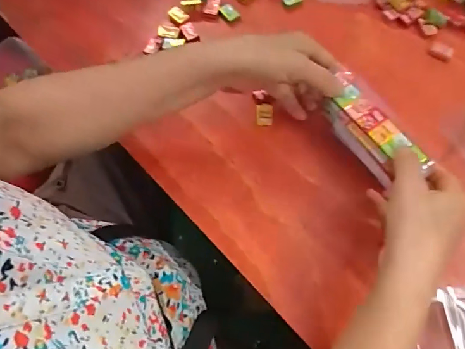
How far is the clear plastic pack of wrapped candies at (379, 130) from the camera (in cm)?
35.2
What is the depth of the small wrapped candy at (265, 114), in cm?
41.6
